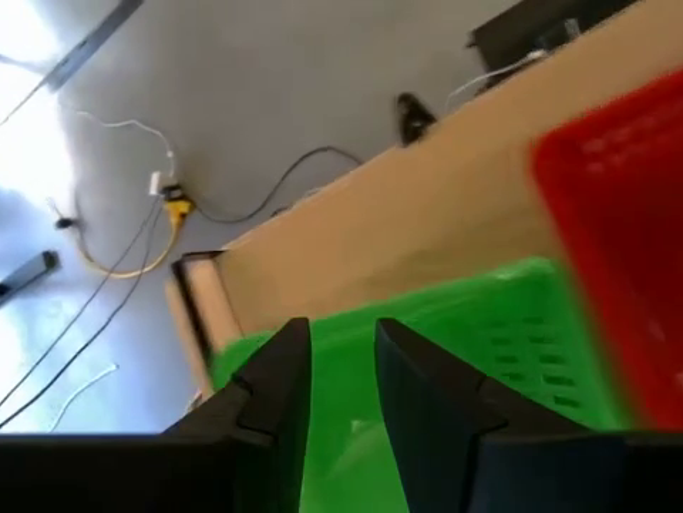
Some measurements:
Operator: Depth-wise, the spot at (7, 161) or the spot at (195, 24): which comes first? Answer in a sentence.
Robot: I'd say the spot at (195, 24).
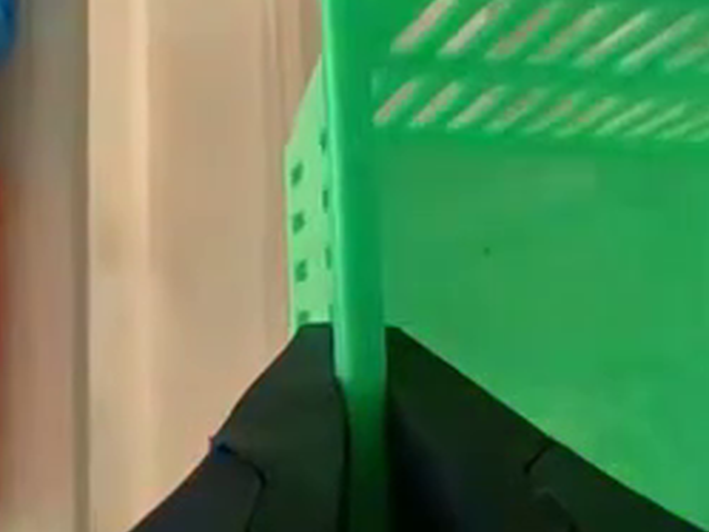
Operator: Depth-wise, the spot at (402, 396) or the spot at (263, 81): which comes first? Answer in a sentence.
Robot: I'd say the spot at (402, 396).
